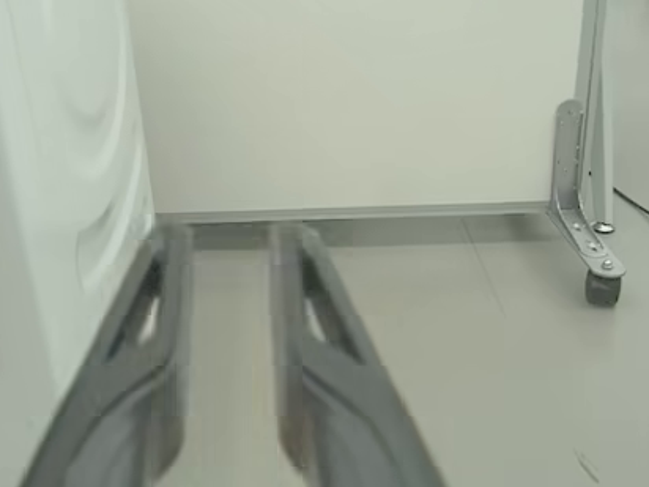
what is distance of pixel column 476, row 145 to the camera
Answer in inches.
45.2 in
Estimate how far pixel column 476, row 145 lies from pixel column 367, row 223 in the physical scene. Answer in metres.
0.259 m
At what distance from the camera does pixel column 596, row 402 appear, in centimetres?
91.2 cm
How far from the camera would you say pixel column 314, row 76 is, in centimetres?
109.1 cm
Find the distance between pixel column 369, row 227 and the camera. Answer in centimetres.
132.5 cm
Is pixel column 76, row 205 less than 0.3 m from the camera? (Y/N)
N
